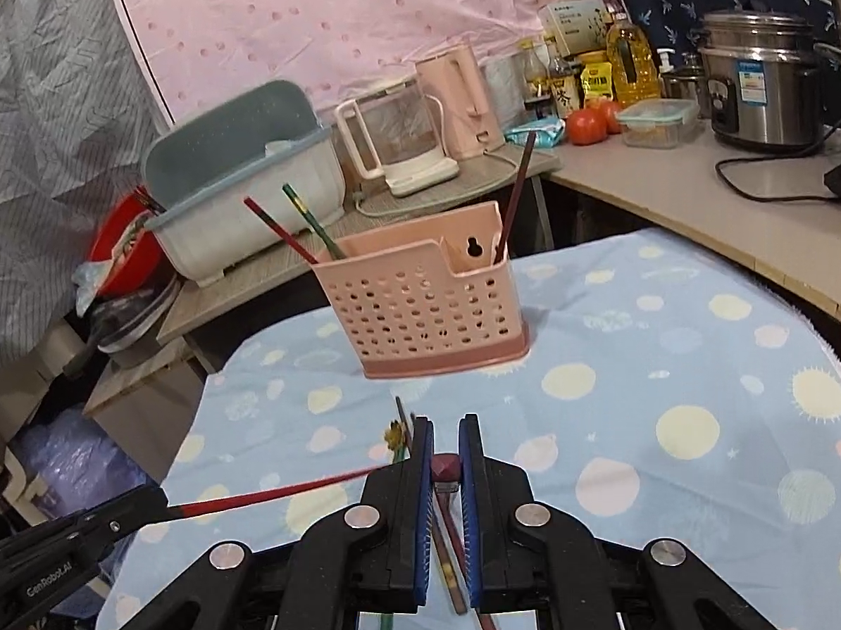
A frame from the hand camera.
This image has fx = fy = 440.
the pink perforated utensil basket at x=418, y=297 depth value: 16.0 in
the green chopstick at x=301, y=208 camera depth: 17.2 in
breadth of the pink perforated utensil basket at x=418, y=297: 7.1 in
